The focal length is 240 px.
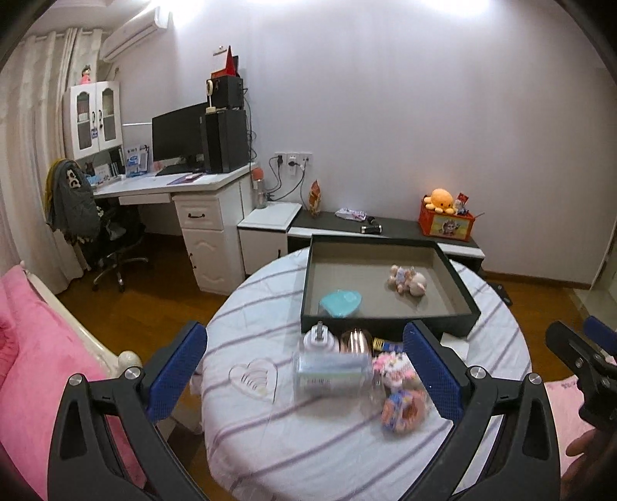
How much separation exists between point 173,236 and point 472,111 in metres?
2.64

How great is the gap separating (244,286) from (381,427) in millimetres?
333

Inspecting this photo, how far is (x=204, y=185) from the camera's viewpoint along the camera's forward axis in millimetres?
1068

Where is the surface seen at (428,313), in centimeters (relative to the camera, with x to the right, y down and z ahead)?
(21.7, 10.3, 36.2)

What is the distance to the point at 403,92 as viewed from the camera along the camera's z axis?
107.9 centimetres

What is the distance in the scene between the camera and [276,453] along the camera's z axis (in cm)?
18.7

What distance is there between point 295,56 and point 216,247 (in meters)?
1.27

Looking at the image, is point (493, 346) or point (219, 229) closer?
point (493, 346)

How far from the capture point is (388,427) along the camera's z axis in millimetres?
206

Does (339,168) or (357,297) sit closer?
(357,297)

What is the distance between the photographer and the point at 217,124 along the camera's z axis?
43.17 inches

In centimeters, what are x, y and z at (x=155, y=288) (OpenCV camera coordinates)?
(-107.1, 25.3, 147.1)

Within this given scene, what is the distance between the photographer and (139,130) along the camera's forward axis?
154.2cm

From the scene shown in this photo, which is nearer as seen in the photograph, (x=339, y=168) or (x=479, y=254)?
(x=479, y=254)

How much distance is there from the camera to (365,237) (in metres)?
0.49

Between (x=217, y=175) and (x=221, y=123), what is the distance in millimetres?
293

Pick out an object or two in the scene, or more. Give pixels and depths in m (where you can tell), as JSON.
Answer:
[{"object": "copper cup", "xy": [354, 338], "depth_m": 0.288}, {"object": "white desk", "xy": [174, 192], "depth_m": 1.138}, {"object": "dark tray", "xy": [389, 320], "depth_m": 0.293}, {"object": "pink bed", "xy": [35, 347]}, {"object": "office chair", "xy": [112, 246], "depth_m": 1.345}, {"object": "teal egg-shaped case", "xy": [340, 303], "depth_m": 0.349}]

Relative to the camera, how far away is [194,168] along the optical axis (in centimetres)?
134.7
